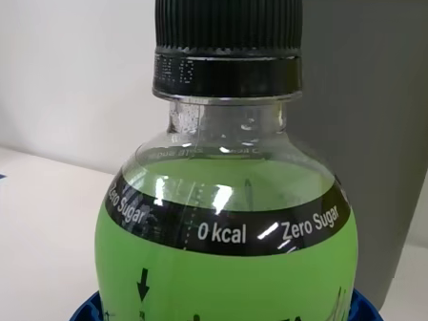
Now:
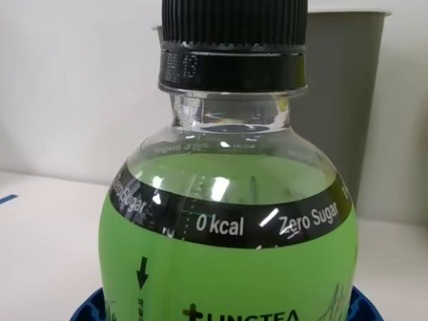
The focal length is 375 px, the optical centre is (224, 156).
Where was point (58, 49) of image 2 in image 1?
[62, 13]
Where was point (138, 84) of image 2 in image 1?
[149, 60]
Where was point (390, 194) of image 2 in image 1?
out of view
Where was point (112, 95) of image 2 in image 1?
[118, 70]
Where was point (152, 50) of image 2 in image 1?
hidden
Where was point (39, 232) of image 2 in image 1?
[20, 223]
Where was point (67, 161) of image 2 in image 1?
[64, 142]
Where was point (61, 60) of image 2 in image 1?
[64, 26]
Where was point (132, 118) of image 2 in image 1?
[139, 100]
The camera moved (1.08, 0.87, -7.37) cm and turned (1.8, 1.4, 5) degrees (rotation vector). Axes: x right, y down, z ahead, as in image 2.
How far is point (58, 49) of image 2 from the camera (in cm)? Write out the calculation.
Same point in image 1: (62, 13)
Lens distortion: small
Without the rotation = (62, 13) rotated by (-1.8, -1.4, -5) degrees = (41, 40)
Disparity in x = 41 - 58 = -17 px
Pixels from centre = 41 - 224 = -183 px
Depth = (focal length * move right - pixels from centre * move ahead) / disparity = (375 * 1.08 - (-183) * (-7.37)) / (-17) = (405 - 1348.71) / (-17) = -943.71 / (-17) = 55.5 cm
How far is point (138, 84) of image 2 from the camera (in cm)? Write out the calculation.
Same point in image 1: (149, 60)
Lens distortion: small
Without the rotation = (149, 60) rotated by (-1.8, -1.4, -5) degrees = (132, 79)
Disparity in x = 132 - 138 = -6 px, too small to triangulate
Depth: about 52.8 cm
